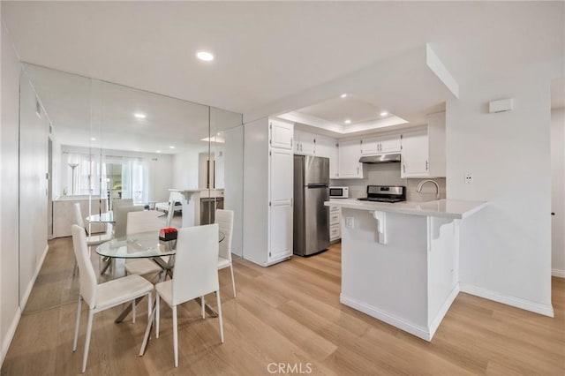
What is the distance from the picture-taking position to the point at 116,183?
2871mm

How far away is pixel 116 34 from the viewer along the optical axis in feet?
6.13

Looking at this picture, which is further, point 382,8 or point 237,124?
point 237,124

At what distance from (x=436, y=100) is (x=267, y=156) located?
2.31m

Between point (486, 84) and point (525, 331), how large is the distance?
8.11ft

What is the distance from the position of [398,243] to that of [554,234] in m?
2.87

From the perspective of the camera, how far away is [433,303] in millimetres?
2051

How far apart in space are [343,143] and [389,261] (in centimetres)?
355

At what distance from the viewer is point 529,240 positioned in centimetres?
238

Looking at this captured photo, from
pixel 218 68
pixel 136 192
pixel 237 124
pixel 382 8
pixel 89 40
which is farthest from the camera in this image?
pixel 237 124

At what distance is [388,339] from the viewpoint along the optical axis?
193 cm

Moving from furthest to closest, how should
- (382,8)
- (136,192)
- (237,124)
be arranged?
(237,124)
(136,192)
(382,8)

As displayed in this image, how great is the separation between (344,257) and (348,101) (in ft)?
7.15

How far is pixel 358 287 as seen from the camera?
2.39 metres

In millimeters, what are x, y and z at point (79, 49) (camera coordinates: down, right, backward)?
(-1222, -1800, -2074)

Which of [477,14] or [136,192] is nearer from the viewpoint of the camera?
[477,14]

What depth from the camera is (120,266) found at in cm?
340

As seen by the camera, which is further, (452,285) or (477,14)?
(452,285)

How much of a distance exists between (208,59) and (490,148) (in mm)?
3126

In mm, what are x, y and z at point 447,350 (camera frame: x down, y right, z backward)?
(1241, 1254, -1787)

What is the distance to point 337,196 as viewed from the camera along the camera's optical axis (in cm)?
516

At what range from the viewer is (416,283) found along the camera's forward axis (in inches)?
78.7

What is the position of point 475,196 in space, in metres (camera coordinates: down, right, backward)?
(0.10, 2.20, -2.67)
